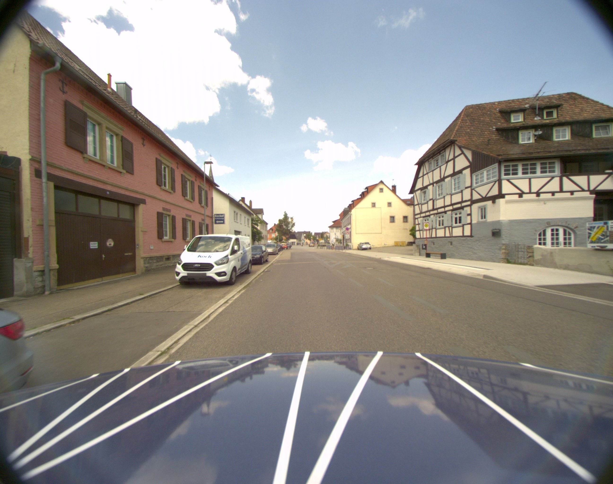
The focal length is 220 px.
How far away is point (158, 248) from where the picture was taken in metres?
12.4

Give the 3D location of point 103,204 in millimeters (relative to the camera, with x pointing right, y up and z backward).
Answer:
(-8644, 1681, -9100)

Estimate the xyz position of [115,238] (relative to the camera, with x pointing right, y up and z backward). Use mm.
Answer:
(-8627, 255, -9660)

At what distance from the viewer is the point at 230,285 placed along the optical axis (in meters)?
7.96

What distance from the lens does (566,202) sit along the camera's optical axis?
471 inches

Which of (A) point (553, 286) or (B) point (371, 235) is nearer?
(A) point (553, 286)

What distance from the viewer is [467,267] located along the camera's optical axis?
1173cm

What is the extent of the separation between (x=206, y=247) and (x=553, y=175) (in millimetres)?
18753

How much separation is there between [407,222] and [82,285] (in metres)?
45.9

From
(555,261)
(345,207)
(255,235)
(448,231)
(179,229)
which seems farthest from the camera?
(345,207)

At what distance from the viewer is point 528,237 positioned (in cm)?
1229

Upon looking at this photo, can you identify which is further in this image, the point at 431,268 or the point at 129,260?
the point at 431,268

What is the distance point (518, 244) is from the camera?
1222 centimetres

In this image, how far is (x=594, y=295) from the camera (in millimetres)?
6276

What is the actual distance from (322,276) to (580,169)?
17.7m

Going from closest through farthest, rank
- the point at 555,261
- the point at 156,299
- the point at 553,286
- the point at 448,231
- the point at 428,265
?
the point at 156,299, the point at 553,286, the point at 555,261, the point at 428,265, the point at 448,231

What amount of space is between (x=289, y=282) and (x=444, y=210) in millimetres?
14998

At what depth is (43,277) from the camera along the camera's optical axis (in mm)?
6462

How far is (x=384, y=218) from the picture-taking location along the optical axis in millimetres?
43587

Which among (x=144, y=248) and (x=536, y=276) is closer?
(x=536, y=276)

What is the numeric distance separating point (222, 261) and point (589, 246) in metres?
14.0

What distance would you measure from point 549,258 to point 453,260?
575 centimetres

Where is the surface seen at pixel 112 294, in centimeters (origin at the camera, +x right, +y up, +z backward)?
(-625, -161, -690)
